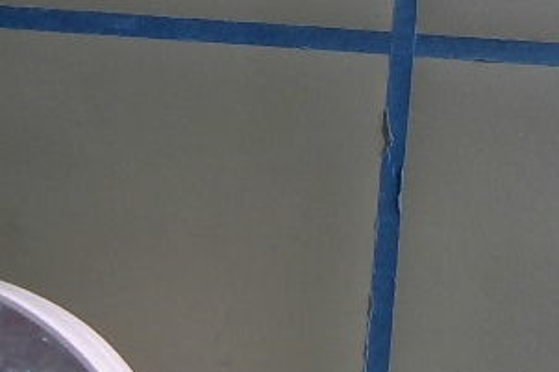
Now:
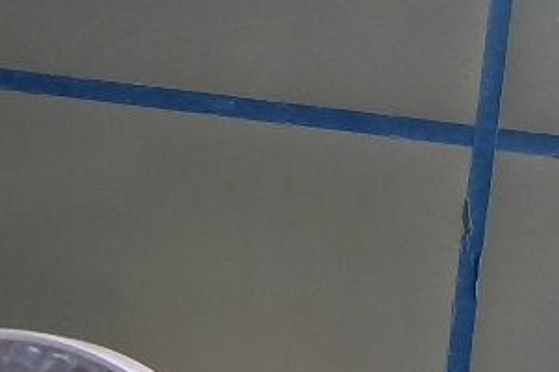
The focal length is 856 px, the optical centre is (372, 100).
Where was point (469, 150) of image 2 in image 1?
[386, 59]
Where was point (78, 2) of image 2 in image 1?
out of view
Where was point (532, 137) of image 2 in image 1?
[451, 42]
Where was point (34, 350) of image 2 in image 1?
out of view
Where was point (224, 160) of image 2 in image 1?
[128, 82]
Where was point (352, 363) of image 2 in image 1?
[273, 287]
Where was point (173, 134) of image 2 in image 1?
[71, 58]
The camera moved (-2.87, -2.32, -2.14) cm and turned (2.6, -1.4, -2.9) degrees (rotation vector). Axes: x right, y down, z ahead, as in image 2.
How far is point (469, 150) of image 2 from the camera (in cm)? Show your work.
In image 1: (386, 59)
Lens distortion: small
With the camera's turn undone = (386, 59) rotated by (-2.6, 1.4, 2.9) degrees = (408, 99)
Shift in x = 408 - 469 = -61 px
Pixels from centre = 408 - 372 = 36 px
Depth = (focal length × move right - pixels from centre × move ahead) / shift = (856 × (-2.87) - 36 × (-2.14)) / (-61) = (-2456.72 - (-77.04)) / (-61) = -2379.68 / (-61) = 39.0 cm
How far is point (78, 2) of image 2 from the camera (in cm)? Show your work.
In image 1: out of view, so can't triangulate
Depth ≈ 41.0 cm
